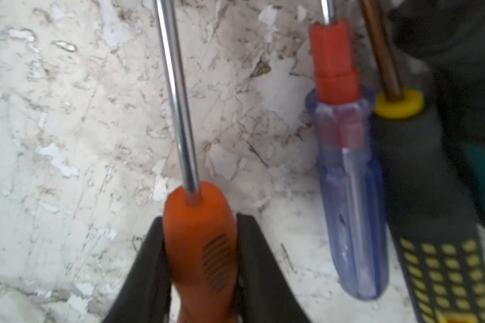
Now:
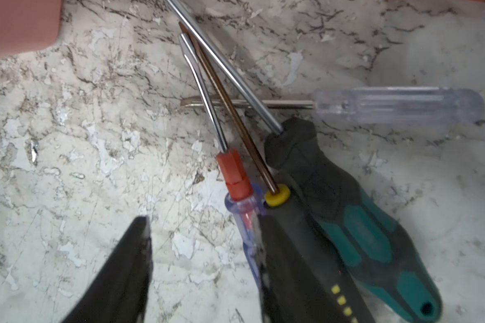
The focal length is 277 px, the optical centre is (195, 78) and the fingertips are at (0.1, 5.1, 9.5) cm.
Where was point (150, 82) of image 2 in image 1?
out of view
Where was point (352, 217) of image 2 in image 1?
out of view
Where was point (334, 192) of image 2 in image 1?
out of view
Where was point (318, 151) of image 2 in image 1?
out of view
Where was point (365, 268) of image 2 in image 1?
out of view
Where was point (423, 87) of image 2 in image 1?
out of view
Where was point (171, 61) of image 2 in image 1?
out of view
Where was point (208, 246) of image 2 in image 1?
[258, 167]
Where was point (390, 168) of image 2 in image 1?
out of view
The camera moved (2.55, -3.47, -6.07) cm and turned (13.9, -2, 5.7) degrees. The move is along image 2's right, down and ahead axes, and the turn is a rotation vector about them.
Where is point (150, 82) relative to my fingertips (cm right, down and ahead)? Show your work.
In image 1: out of view, so can't triangulate
Estimated depth ≈ 15.3 cm
Right of the camera = (x - centre x) × depth / focal length = (150 - 195) × 15.3 / 277 = -2.5 cm
Down from the camera = (y - centre y) × depth / focal length = (82 - 78) × 15.3 / 277 = 0.2 cm
From the fingertips = (right, down, depth) - fingertips = (-2.5, 0.2, 15.3) - (0.1, 5.1, 9.5) = (-2.6, -4.9, 5.8) cm
Would closing now pinch that exact spot? no
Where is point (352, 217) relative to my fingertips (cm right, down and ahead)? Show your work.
In image 1: out of view, so can't triangulate
Estimated depth ≈ 12.4 cm
Right of the camera ≈ 7.0 cm
Down from the camera ≈ 5.8 cm
From the fingertips = (right, down, depth) - fingertips = (7.0, 5.8, 12.4) - (0.1, 5.1, 9.5) = (6.9, 0.7, 2.9) cm
Would closing now pinch that exact spot? no
